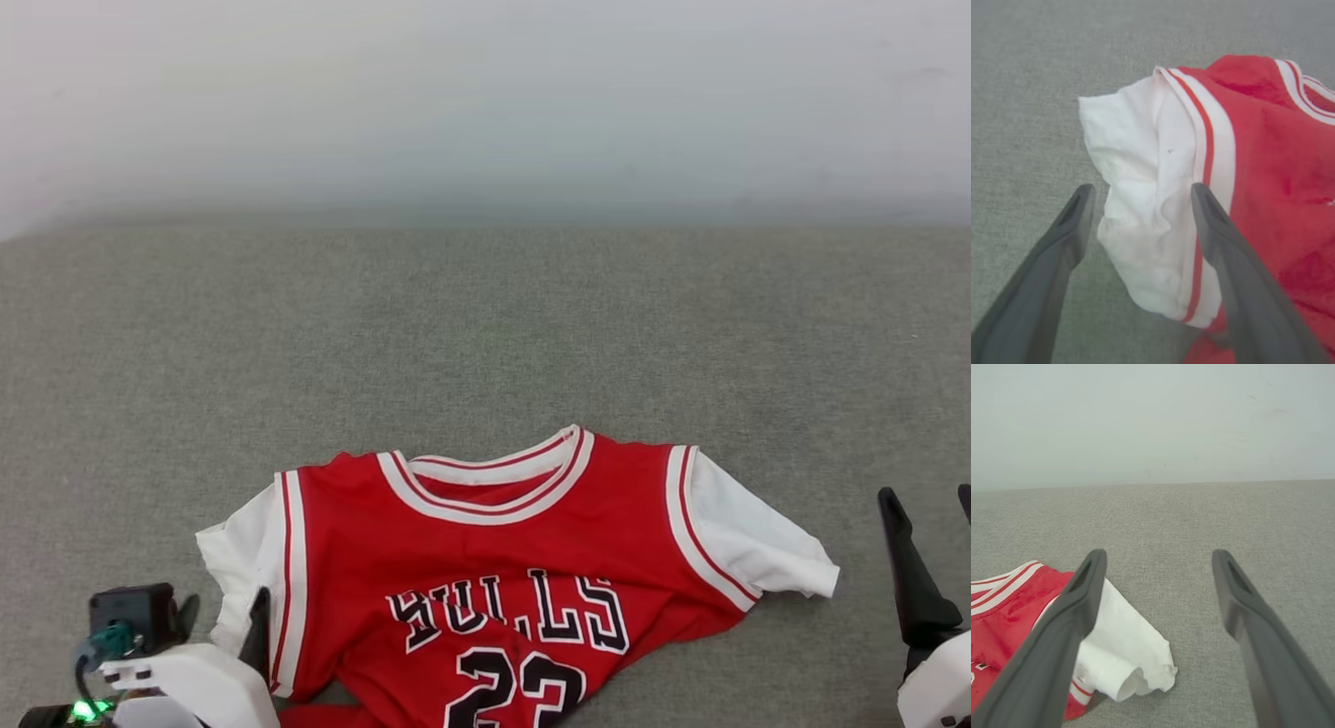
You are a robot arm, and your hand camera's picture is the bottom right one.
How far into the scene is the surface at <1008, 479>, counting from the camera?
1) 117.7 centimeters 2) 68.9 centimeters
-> 2
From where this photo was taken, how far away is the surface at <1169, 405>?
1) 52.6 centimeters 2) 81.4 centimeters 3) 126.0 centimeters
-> 1
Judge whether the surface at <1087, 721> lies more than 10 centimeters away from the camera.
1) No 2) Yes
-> 2
